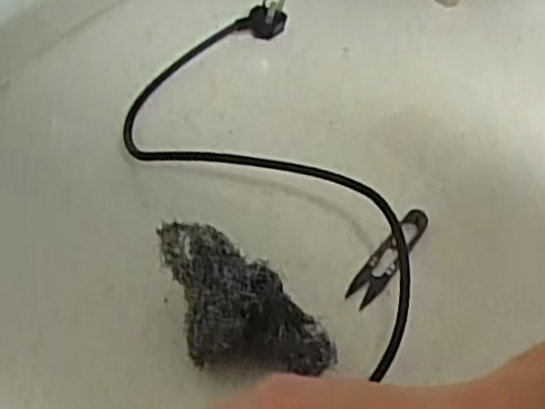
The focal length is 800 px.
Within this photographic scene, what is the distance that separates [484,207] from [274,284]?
22.0 cm

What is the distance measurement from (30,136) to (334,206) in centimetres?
24.4

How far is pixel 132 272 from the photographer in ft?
1.813

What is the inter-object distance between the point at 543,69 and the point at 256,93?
1.021 feet

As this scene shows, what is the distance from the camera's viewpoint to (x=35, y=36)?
65.5 cm

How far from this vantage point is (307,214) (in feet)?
1.970

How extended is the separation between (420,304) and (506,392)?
0.910 feet

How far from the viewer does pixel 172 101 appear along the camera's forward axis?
0.644 meters

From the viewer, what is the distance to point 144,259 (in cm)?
55.8

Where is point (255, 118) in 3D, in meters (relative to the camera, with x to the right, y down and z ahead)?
(-0.013, -0.069, 0.648)

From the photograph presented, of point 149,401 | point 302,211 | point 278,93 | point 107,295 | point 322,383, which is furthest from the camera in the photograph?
point 278,93

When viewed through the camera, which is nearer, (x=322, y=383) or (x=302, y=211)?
(x=322, y=383)

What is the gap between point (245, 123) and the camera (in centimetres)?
64.4

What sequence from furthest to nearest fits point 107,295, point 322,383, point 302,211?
point 302,211 > point 107,295 > point 322,383

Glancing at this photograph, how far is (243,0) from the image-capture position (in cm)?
75.5

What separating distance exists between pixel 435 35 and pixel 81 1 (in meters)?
0.325

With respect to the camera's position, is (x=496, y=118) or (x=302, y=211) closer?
(x=302, y=211)

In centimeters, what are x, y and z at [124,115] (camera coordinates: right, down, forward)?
(-12.0, -7.2, 65.1)

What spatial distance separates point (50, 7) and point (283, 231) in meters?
0.273

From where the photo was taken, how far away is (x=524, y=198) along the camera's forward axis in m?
0.649

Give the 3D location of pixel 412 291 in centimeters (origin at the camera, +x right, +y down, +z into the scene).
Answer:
(9.7, 6.0, 55.3)

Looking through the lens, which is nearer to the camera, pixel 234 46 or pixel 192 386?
pixel 192 386

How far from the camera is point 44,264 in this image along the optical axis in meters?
0.552
